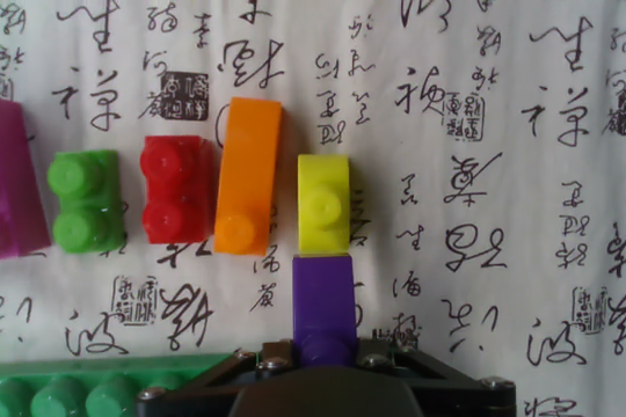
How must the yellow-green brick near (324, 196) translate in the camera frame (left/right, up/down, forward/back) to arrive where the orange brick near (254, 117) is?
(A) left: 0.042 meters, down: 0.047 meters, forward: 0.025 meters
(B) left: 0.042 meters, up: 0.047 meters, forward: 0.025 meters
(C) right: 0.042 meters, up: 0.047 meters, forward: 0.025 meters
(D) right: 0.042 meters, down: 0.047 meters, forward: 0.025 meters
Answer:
B
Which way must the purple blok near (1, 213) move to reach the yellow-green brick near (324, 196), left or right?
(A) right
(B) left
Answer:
A
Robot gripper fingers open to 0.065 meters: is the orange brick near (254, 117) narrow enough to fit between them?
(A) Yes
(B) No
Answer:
A
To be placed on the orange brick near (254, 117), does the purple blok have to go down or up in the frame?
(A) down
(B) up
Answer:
B
